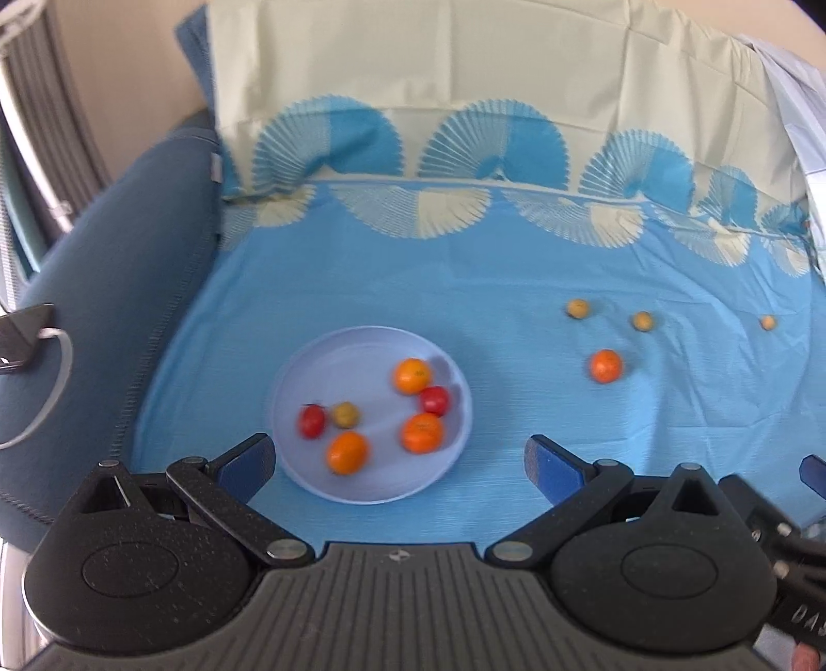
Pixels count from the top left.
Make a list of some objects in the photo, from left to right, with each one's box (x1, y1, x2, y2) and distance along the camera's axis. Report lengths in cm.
blue cushion: [0, 128, 219, 551], 34.9 cm
black electronic device: [24, 434, 826, 671], 4.5 cm
light purple plate: [271, 326, 472, 504], 40.7 cm
red fruit: [297, 404, 326, 439], 35.1 cm
orange fruit: [327, 431, 370, 475], 32.6 cm
small yellow-brown fruit: [330, 402, 360, 429], 35.7 cm
orange fruit: [393, 358, 432, 395], 37.5 cm
orange fruit: [401, 413, 444, 454], 33.9 cm
red fruit: [419, 386, 451, 417], 36.3 cm
small yellow-brown fruit: [566, 299, 590, 319], 44.3 cm
orange fruit: [590, 349, 623, 384], 38.2 cm
small yellow-brown fruit: [632, 311, 654, 332], 43.1 cm

